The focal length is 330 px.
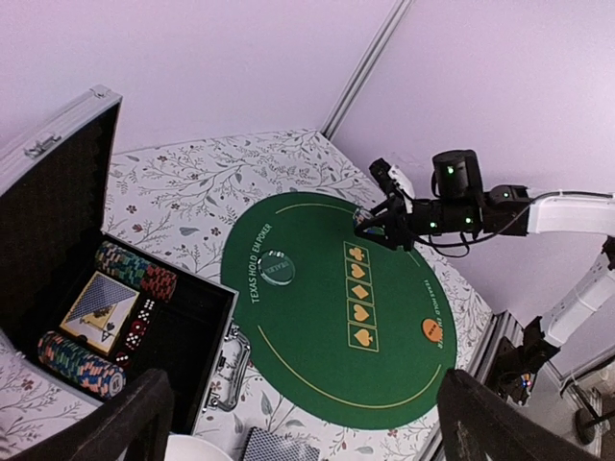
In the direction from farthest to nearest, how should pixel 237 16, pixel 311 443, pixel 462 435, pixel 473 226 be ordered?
pixel 237 16, pixel 473 226, pixel 311 443, pixel 462 435

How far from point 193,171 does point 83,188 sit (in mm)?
300

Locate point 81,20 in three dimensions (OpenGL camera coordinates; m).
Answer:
(-0.299, 0.275, -0.307)

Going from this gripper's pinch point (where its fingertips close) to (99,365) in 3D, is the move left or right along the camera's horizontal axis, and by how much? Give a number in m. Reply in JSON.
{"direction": "left", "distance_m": 0.210}

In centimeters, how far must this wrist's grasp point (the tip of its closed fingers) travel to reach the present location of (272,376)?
33.2

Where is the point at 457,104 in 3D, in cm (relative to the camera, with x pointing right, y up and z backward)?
(37.3, 29.7, -70.3)

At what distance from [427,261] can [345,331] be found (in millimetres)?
331

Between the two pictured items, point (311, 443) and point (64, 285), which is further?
point (311, 443)

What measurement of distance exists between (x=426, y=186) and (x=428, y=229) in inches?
14.69

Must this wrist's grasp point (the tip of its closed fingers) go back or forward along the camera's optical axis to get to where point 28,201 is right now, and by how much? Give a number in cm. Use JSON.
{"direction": "forward", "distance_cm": 10.2}

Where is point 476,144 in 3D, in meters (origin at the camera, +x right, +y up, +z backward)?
(0.414, 0.197, -0.702)

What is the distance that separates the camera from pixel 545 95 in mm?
553

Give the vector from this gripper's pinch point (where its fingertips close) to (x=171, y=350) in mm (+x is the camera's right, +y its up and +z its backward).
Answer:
(-159, -96, -256)

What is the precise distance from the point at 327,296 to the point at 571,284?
2.049 ft

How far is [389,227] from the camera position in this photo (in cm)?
50.4

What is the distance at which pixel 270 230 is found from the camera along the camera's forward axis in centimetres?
57.0

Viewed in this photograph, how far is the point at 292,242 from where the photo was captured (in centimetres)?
57.3

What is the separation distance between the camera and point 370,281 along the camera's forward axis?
59.2cm

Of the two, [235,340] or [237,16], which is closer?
[235,340]

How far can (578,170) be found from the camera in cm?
54.5

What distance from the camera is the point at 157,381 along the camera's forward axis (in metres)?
0.09

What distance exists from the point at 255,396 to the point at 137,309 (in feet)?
0.58

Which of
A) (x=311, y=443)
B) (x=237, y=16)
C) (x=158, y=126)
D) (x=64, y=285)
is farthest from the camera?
(x=158, y=126)

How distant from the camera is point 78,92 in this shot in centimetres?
38.5

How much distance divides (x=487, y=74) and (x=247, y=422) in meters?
0.82

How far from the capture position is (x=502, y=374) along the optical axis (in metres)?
0.55
